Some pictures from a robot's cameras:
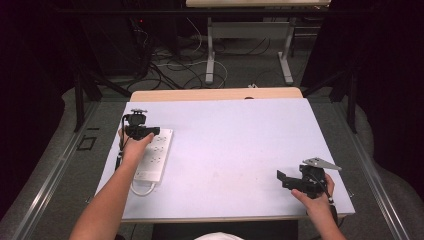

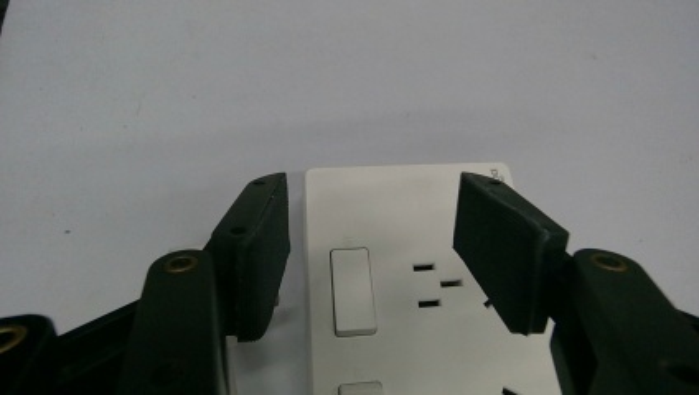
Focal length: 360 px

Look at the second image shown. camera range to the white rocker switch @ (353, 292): 5 in
